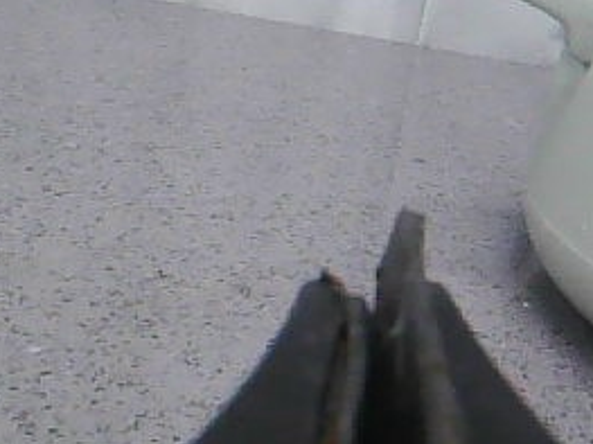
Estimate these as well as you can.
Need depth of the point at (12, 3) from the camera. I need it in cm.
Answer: 70.9
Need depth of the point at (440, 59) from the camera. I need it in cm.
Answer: 74.4
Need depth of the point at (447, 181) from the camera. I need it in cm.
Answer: 51.7
